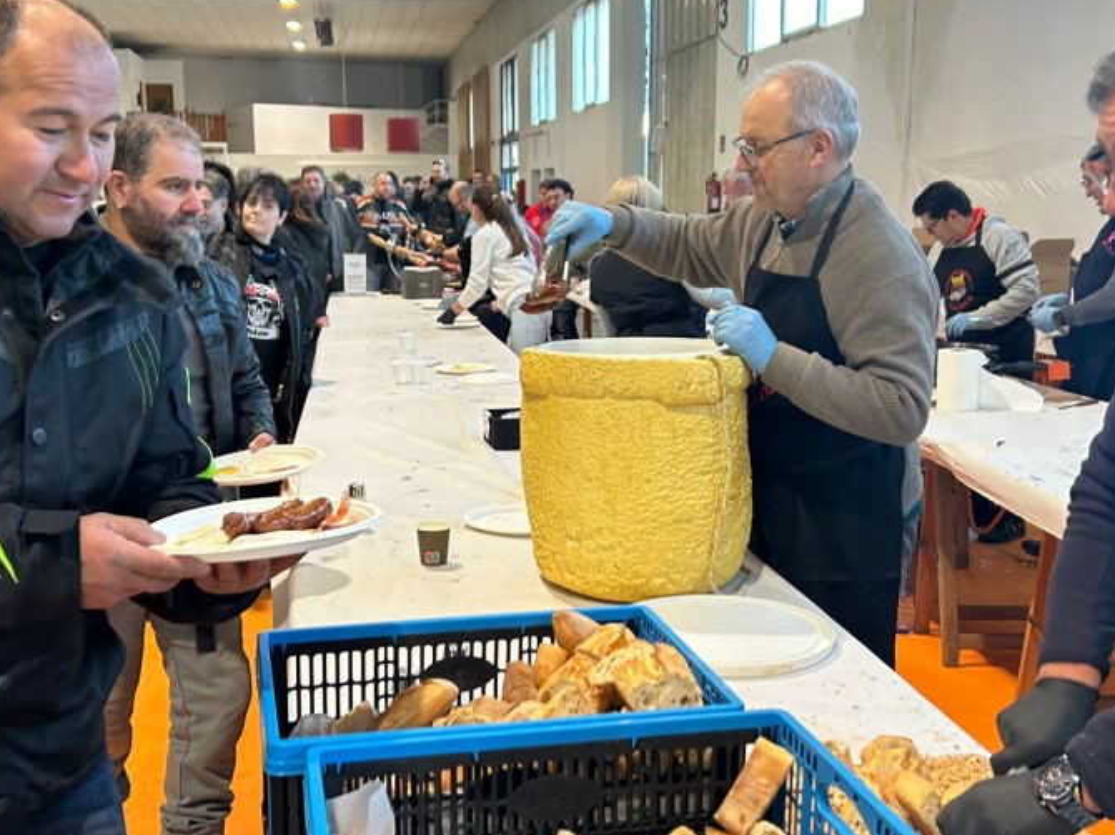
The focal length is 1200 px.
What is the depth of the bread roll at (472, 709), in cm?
120.9
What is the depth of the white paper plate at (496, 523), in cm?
245.7
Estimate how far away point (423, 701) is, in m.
1.23
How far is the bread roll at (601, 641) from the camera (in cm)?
129.7
